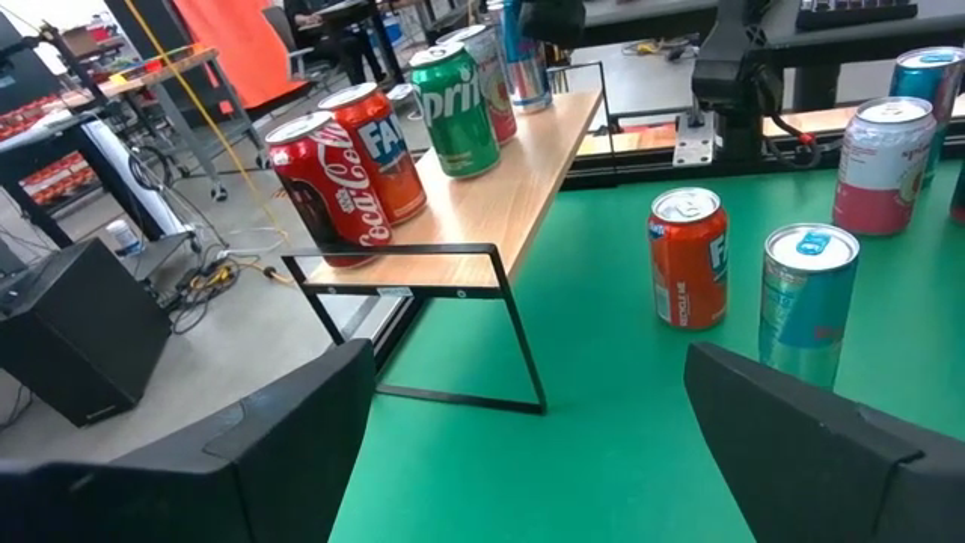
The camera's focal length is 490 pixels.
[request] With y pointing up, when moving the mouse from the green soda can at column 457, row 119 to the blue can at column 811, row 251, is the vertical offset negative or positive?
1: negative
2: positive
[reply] 1
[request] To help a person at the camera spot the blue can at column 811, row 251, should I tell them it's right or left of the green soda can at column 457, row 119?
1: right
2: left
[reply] 1
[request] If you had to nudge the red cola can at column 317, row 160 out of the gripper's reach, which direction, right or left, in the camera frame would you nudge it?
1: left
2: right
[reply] 1
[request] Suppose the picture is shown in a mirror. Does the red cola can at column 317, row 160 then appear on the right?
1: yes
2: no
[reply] 1
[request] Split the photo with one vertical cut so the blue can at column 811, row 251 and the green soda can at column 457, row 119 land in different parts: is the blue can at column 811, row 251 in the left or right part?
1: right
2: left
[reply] 1
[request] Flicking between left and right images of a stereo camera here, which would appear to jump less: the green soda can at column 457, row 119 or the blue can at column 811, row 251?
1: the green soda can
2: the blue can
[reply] 1
